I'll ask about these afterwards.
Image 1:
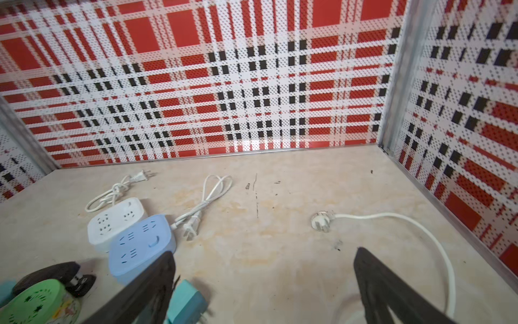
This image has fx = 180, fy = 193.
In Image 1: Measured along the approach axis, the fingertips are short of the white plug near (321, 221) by 18 cm.
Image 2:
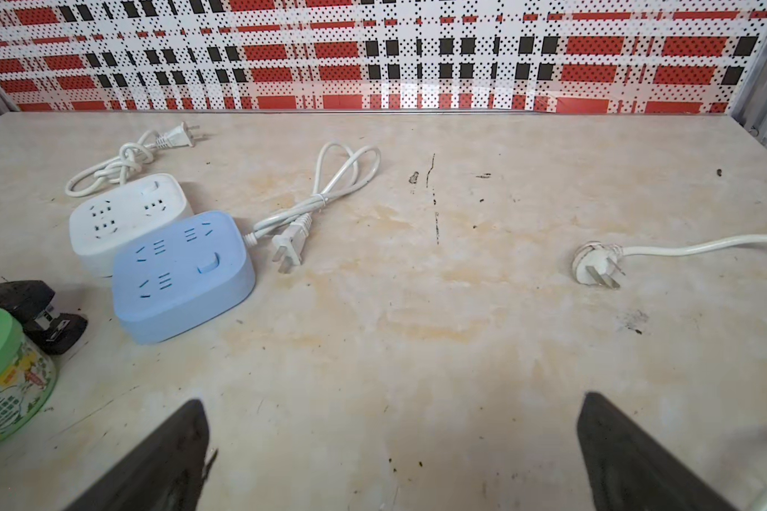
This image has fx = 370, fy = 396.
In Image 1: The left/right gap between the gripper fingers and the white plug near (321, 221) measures 11 cm to the right.
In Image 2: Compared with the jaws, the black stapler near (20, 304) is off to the left.
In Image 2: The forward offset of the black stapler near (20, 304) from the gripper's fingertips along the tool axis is 14 cm.
